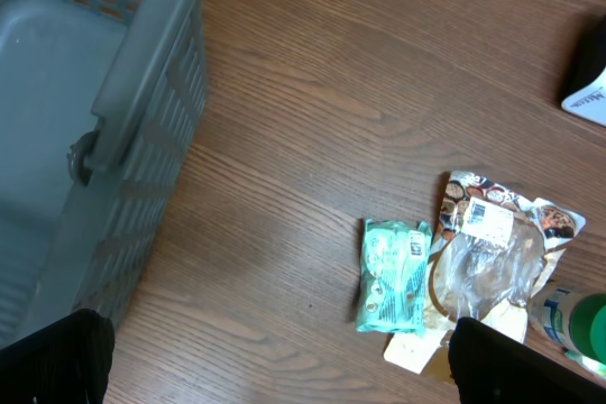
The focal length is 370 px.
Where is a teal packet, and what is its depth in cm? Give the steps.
Pixel: (392, 275)
Opposite edges: (389, 332), (397, 221)
Span in pixels = sqrt((397 - 389)**2 + (332 - 221)**2) = 111 px
Actual span ~ 11.7 cm
Depth = focal length * actual span / span in pixels = 370 * 11.7 / 111 = 39.0 cm
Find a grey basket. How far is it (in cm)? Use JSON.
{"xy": [18, 168], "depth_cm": 37.4}
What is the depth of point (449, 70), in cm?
42.0
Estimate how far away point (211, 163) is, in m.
0.407
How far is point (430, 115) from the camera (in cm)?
41.8
